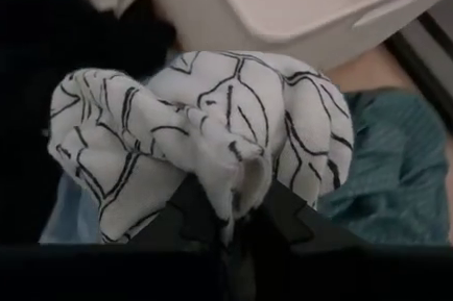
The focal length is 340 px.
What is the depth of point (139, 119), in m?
0.10
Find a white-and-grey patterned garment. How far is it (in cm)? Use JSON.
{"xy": [235, 119], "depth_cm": 9.6}
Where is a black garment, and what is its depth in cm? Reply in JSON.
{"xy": [47, 36], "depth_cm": 33.0}
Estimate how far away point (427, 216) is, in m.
0.36
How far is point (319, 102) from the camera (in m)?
0.11
